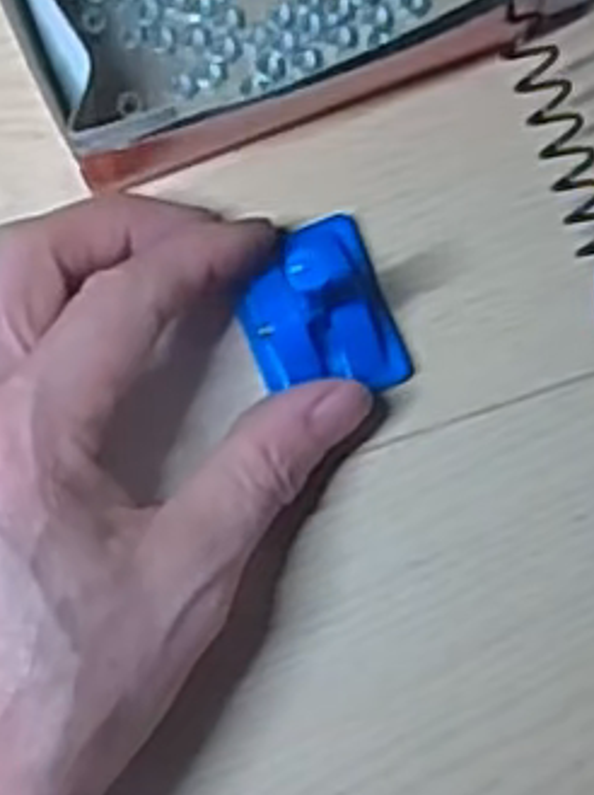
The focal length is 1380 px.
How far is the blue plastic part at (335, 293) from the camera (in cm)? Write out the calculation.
Edge pixels: (310, 222), (378, 394)
Physical span ≈ 4.5 cm
Span in the image = √((378 - 310)² + (394 - 222)²) = 185 px
Distance = focal length × physical span / span in the image = 1380 × 4.5 / 185 = 33.6 cm
